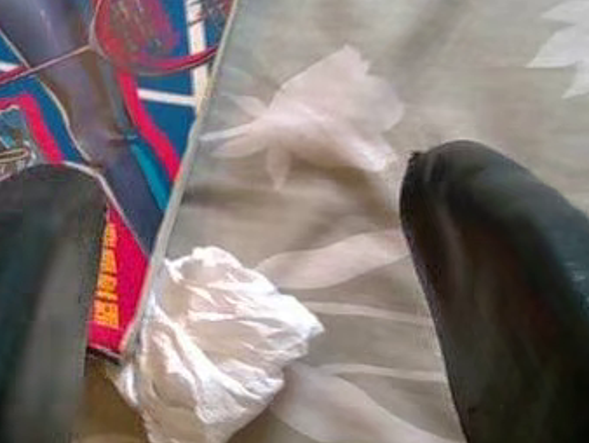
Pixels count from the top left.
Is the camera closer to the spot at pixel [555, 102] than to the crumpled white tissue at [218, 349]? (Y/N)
N.
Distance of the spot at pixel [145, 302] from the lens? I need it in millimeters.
187
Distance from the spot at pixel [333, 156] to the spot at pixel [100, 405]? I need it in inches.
4.0
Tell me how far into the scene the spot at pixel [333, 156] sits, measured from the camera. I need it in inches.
8.6
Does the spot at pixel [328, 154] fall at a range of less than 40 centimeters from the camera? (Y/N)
Y.
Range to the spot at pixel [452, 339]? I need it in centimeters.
9.1
